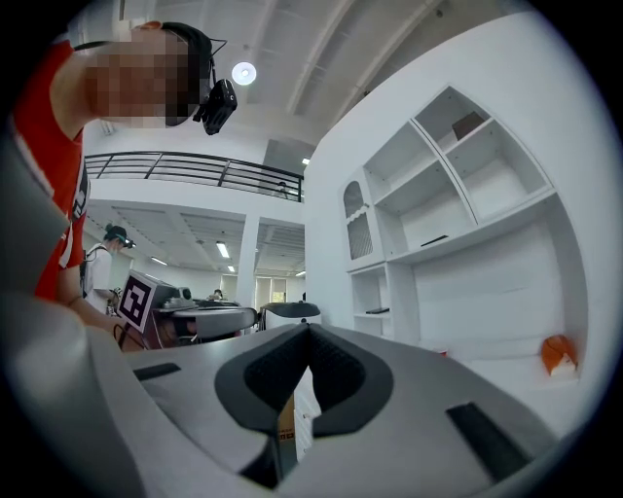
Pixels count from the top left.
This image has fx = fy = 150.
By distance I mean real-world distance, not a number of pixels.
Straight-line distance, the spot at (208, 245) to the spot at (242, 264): 2.42 m.
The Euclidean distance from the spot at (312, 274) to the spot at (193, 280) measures 5.68 m.
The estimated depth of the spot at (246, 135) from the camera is 2.94 m.
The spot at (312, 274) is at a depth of 1.91 m.
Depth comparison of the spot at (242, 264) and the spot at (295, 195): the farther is the spot at (295, 195).
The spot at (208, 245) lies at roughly 3.40 m from the camera.
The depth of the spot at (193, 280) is 4.85 m.
